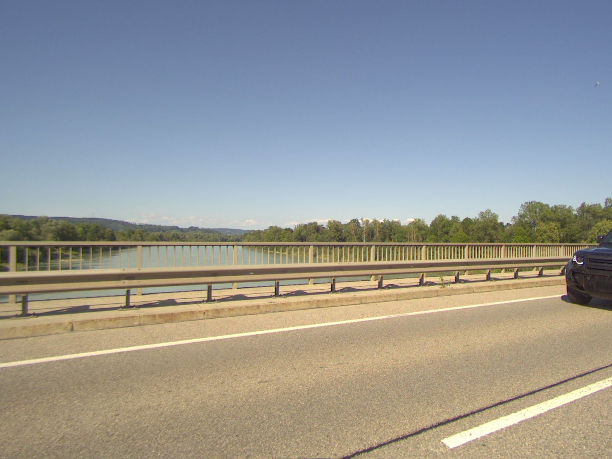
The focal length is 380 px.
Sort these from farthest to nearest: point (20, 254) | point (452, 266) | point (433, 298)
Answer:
point (452, 266) > point (433, 298) > point (20, 254)

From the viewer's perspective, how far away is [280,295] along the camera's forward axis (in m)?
7.25

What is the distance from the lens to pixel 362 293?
7.84m

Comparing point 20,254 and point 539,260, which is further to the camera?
point 539,260

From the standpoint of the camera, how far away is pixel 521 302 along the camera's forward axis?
309 inches

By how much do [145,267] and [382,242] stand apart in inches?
244

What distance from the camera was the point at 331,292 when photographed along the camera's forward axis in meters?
7.72

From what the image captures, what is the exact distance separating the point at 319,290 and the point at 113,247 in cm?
406

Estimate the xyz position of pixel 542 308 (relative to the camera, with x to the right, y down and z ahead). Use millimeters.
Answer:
(4635, 1492, 7175)

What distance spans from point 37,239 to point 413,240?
8.78m

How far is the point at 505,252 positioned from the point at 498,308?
680 centimetres

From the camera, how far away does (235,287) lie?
8054mm

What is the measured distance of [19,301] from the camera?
627 cm

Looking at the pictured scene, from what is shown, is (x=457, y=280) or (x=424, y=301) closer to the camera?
(x=424, y=301)

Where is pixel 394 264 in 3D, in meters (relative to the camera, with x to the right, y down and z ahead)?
(2.06, 0.78, 8.60)

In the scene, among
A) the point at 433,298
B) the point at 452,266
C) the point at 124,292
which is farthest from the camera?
the point at 452,266

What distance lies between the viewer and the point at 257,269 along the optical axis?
7010 mm

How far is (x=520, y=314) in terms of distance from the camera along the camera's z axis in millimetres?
6728

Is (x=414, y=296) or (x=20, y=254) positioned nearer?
(x=20, y=254)

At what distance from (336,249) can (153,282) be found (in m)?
4.69

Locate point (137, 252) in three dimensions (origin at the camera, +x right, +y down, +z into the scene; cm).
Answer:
(-321, 42, 735)

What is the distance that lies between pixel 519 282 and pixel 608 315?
3769 mm

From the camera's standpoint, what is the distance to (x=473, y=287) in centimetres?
951
